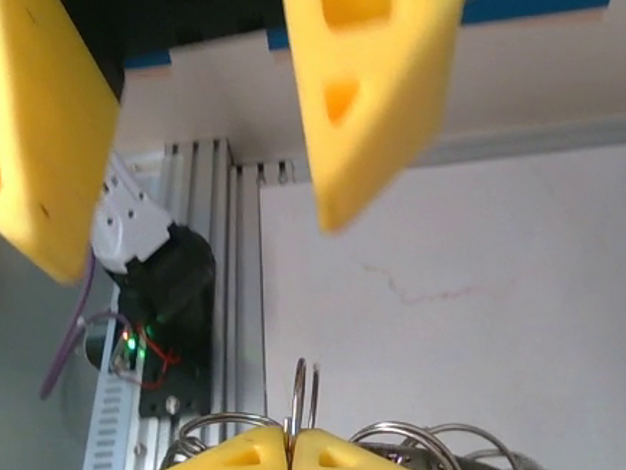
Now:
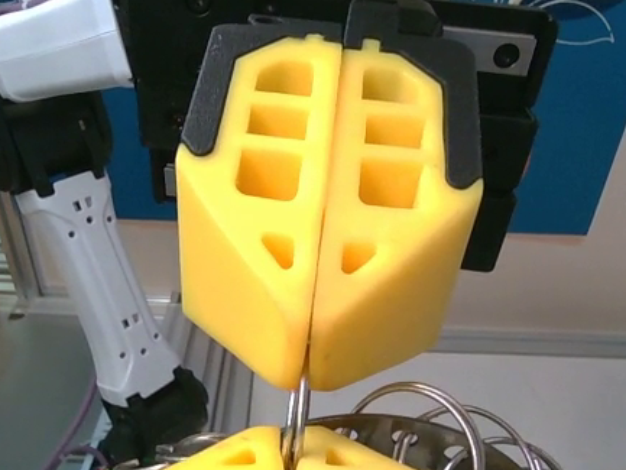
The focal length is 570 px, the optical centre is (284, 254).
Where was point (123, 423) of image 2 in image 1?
[129, 287]
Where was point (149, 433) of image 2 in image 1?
[156, 294]
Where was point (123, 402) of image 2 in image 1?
[122, 268]
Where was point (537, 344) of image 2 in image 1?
[554, 139]
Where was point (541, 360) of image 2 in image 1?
[559, 156]
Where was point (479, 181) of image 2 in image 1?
moved
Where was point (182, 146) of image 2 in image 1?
moved
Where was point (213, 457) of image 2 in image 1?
on the gripper
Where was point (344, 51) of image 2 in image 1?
out of view
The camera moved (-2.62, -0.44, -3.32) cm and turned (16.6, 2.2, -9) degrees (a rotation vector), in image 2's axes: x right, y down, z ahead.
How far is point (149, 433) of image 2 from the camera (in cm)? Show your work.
Same point in image 1: (156, 294)
Lens distortion: small
Without the rotation = (156, 294) rotated by (-16.6, -2.2, 9) degrees = (106, 444)
Shift in x = 106 − 149 = -43 px
Pixels from centre = 106 − 284 = -178 px
Depth = (focal length × move right − pixels from centre × move ahead) / shift = (570 × (-2.62) − (-178) × (-3.32)) / (-43) = (-1493.4 − 590.96) / (-43) = -2084.36 / (-43) = 48.5 cm
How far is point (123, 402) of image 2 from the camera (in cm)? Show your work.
Same point in image 1: (122, 268)
Lens distortion: small
Without the rotation = (122, 268) rotated by (-16.6, -2.2, 9) degrees = (77, 410)
Shift in x = 77 − 123 = -46 px
Pixels from centre = 77 − 284 = -207 px
Depth = (focal length × move right − pixels from centre × move ahead) / shift = (570 × (-2.62) − (-207) × (-3.32)) / (-46) = (-1493.4 − 687.24) / (-46) = -2180.64 / (-46) = 47.4 cm
